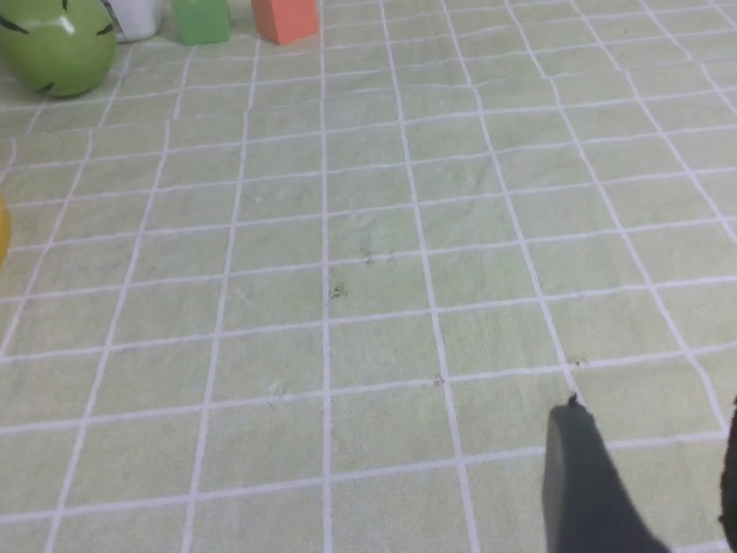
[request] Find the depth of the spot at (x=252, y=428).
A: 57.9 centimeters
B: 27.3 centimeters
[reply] B
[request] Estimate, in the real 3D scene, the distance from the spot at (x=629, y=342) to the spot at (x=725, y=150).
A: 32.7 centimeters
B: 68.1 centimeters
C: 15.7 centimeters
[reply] C
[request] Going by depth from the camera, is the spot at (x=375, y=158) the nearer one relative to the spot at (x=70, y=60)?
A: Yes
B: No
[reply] A
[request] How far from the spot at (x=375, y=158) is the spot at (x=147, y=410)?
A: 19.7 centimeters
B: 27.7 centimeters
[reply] A
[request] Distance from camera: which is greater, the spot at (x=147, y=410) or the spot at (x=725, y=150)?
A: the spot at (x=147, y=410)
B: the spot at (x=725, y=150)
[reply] B
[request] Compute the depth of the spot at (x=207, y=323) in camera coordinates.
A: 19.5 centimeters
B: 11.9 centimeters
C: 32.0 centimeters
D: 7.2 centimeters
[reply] C
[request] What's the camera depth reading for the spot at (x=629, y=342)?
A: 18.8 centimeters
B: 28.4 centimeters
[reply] B
